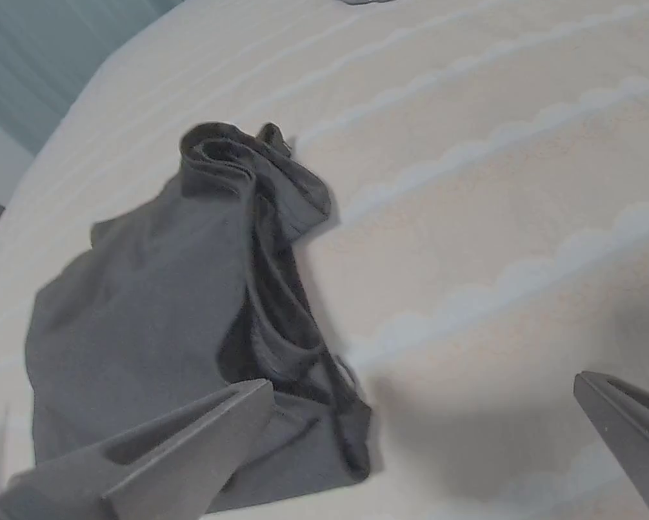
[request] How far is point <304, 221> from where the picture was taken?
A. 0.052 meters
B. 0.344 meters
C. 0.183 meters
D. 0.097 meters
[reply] C. 0.183 meters
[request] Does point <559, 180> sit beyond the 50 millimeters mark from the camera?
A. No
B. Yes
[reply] B. Yes
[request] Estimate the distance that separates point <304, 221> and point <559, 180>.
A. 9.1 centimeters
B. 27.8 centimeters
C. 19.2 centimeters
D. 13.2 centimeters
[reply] D. 13.2 centimeters
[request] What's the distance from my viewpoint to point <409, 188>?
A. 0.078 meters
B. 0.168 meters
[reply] B. 0.168 meters
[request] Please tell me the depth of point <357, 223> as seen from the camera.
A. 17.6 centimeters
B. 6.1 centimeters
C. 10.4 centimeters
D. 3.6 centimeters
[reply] A. 17.6 centimeters
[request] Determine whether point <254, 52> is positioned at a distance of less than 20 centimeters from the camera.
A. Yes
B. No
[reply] B. No
